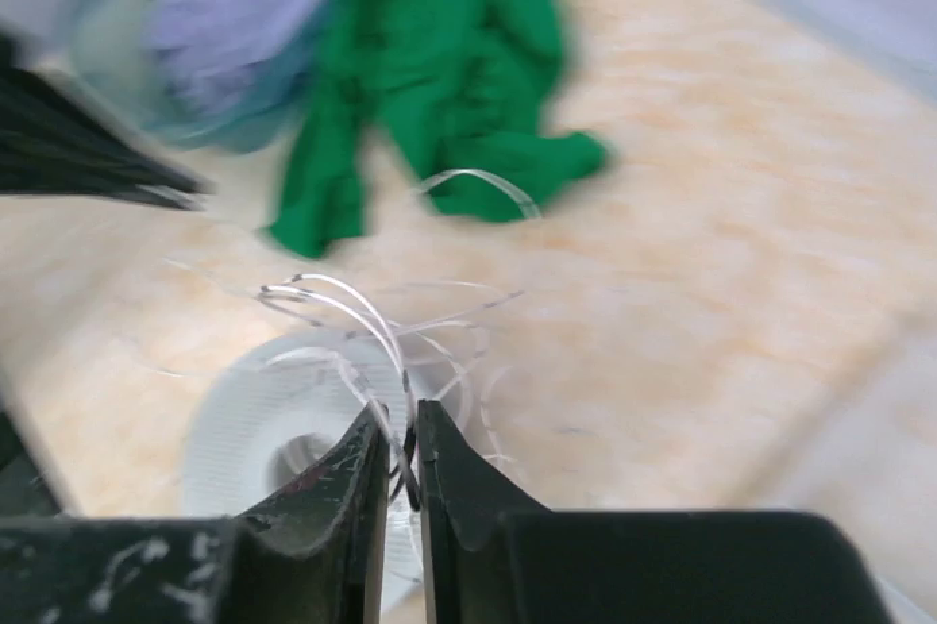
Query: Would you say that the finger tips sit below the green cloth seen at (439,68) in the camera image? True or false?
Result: True.
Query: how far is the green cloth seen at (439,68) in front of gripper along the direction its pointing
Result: About 36.6 cm, forward only.
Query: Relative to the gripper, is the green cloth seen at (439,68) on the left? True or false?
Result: False.
